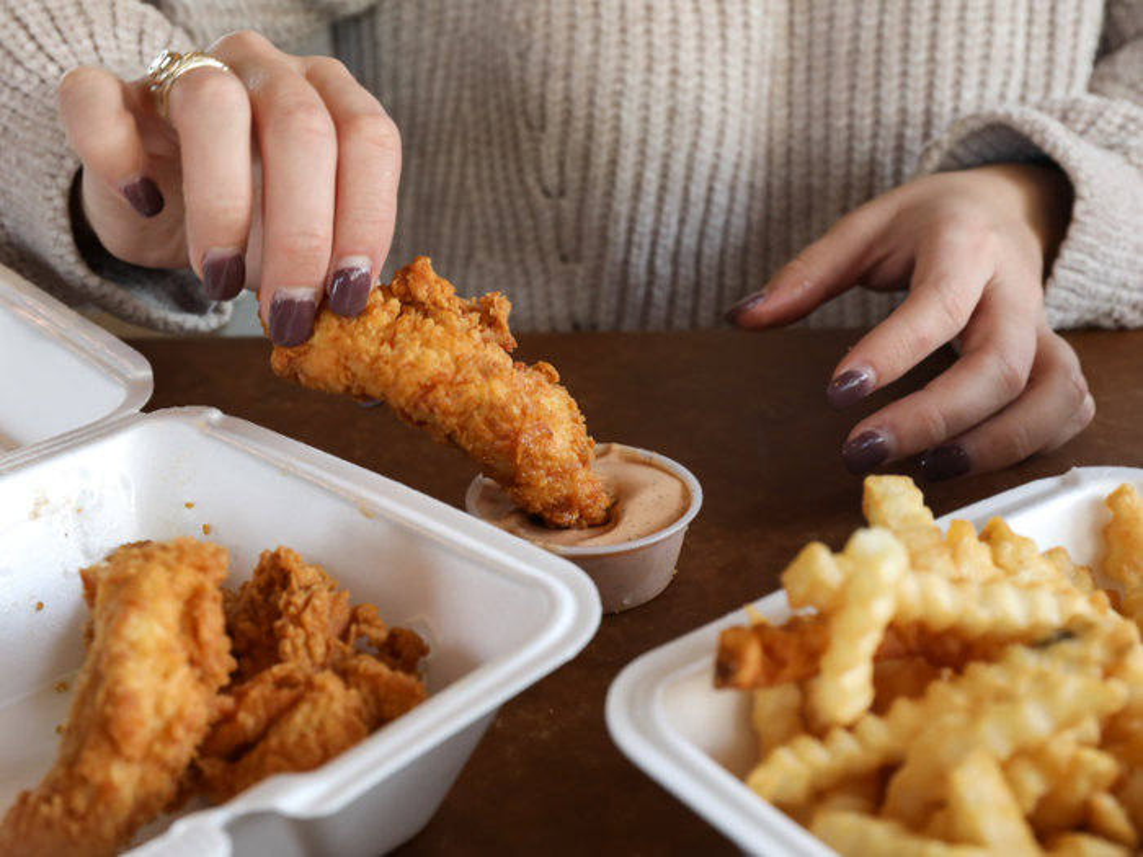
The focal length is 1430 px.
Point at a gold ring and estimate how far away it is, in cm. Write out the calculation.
Position in the image: (173, 72)
Opposite edges: (151, 92), (203, 53)
Apparent size = sqrt((203 - 151)^2 + (92 - 53)^2) = 65 px
Physical size ≈ 2.1 cm
Distance from the camera = focal length * physical size / apparent size = 1430 * 2.1 / 65 = 46.2 cm
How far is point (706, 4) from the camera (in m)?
0.668
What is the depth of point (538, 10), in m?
0.672
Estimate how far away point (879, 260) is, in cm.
54.1
